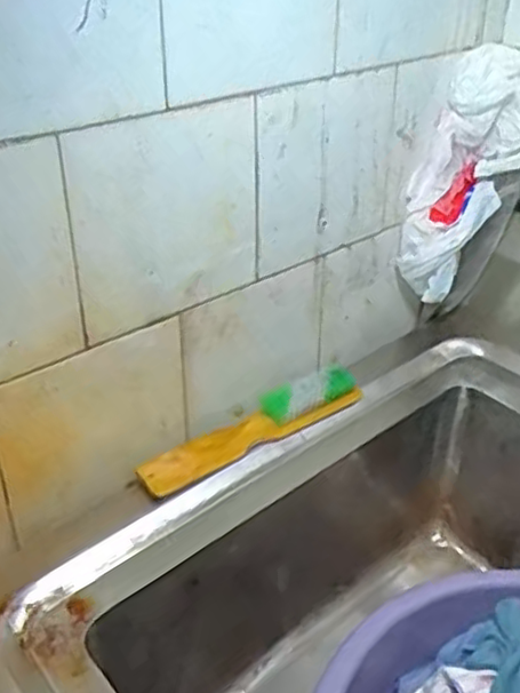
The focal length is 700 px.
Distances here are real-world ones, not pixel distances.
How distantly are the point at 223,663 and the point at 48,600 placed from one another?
191mm

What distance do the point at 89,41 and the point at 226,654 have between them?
18.86 inches

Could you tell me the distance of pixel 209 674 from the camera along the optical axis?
23.27 inches

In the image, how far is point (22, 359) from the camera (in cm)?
44.9

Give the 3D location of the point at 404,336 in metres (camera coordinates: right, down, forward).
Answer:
(0.150, -0.011, 0.734)

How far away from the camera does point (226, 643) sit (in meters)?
0.591

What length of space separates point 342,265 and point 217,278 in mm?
146

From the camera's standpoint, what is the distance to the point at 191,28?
421 mm

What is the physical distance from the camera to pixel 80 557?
48.9 cm

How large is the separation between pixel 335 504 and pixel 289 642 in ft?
0.458

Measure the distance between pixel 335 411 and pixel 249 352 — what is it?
0.094 m

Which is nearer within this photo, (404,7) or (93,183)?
(93,183)

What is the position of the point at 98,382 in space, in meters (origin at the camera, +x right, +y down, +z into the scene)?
(-0.115, 0.025, 0.501)

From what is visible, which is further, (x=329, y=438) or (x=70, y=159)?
(x=329, y=438)

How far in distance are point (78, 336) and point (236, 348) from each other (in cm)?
14.5

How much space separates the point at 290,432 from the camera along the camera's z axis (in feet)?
1.911

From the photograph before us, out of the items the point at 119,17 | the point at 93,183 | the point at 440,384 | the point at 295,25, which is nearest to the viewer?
the point at 119,17

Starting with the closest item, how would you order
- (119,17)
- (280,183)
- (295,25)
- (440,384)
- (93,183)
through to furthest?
(119,17) → (93,183) → (295,25) → (280,183) → (440,384)

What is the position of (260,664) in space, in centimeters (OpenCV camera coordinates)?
(0.0, 27.3, 62.6)

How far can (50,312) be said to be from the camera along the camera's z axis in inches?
17.75

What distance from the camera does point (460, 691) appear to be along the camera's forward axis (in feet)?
1.619

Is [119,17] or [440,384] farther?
[440,384]

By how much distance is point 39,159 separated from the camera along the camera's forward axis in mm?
400
